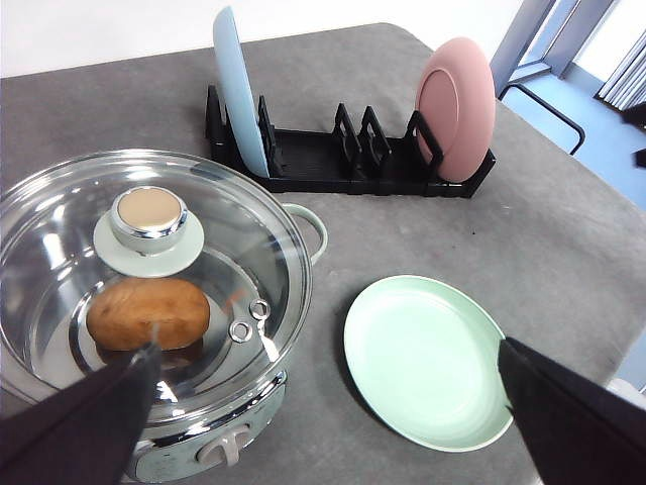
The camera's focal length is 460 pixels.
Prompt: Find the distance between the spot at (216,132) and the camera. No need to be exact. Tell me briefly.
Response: Seen from the camera, the spot at (216,132) lies at a depth of 55 centimeters.

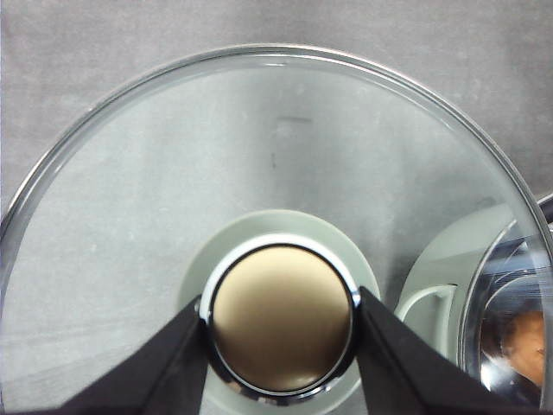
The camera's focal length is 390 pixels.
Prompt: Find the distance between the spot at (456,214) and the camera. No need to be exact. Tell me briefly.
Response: Seen from the camera, the spot at (456,214) lies at a depth of 40 centimeters.

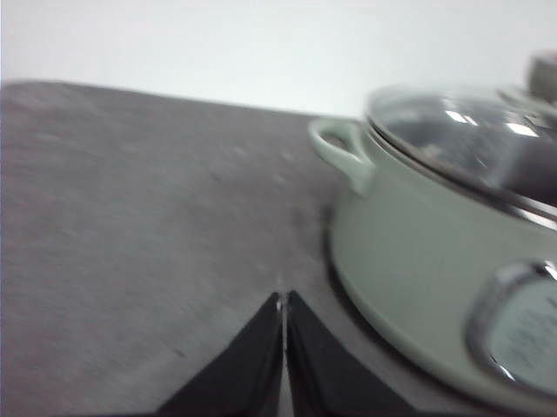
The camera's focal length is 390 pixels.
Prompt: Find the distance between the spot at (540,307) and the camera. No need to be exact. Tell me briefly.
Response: Seen from the camera, the spot at (540,307) lies at a depth of 19 centimeters.

